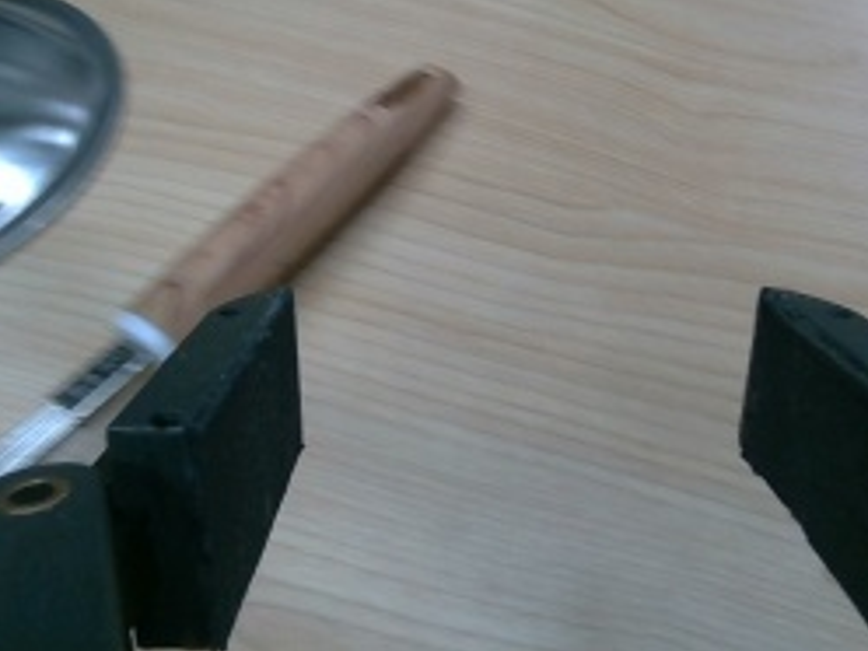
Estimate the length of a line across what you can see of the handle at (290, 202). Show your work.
Actual size ≈ 2.0 cm
Edges: (269, 178), (323, 238)
Size in the image = √((323 − 269)² + (238 − 178)²) = 81 px
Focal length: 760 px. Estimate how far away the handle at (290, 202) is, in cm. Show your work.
Distance = focal length × actual size ÷ size in the image = 760 × 2.0 ÷ 81 = 18.8 cm
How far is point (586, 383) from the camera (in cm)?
18.1
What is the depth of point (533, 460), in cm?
17.0
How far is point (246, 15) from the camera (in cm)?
26.2
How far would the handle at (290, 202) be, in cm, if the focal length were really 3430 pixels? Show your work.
Distance = focal length × actual size ÷ size in the image = 3430 × 2.0 ÷ 81 = 84.7 cm
